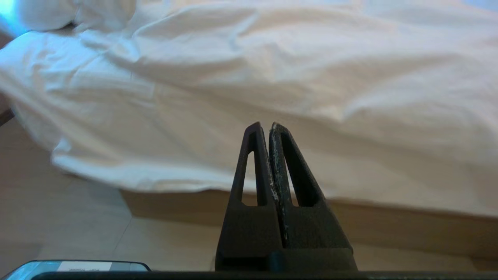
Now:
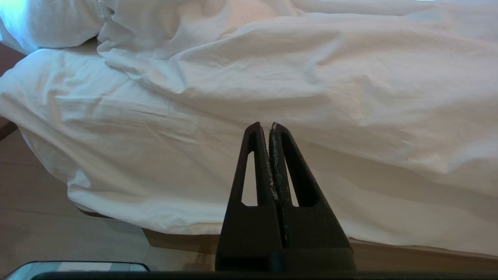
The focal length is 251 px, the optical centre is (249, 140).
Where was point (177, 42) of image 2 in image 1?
[135, 21]
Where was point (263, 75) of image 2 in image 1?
[198, 45]
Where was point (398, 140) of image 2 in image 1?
[302, 94]
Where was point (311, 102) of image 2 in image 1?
[234, 65]
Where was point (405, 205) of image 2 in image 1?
[330, 159]
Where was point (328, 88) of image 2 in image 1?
[246, 53]
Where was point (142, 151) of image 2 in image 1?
[112, 117]
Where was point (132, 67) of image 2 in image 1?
[100, 43]
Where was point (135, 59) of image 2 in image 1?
[104, 38]
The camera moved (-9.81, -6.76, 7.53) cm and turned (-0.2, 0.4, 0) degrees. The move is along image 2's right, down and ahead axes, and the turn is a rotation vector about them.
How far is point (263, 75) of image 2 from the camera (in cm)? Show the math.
Match in image 1: (198, 45)
Lens distortion: small
Corrected for the turn = (198, 45) rotated by (0.2, -0.4, 0) degrees = (196, 44)
Parallax in x = 196 − 263 = -67 px
Pixels from centre = 196 − 249 = -53 px
Depth = (focal length × move right − pixels from centre × move ahead) / parallax = (251 × (-9.81) − (-53) × 7.53) / (-67) = (-2462.31 − (-399.09)) / (-67) = -2063.22 / (-67) = 30.8 cm
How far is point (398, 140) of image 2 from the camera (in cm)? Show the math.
Match in image 1: (302, 94)
Lens distortion: small
Corrected for the turn = (302, 94) rotated by (0.2, -0.4, 0) degrees = (300, 93)
Parallax in x = 300 − 398 = -98 px
Pixels from centre = 300 − 249 = 51 px
Depth = (focal length × move right − pixels from centre × move ahead) / parallax = (251 × (-9.81) − 51 × 7.53) / (-98) = (-2462.31 − 384.03) / (-98) = -2846.34 / (-98) = 29.0 cm
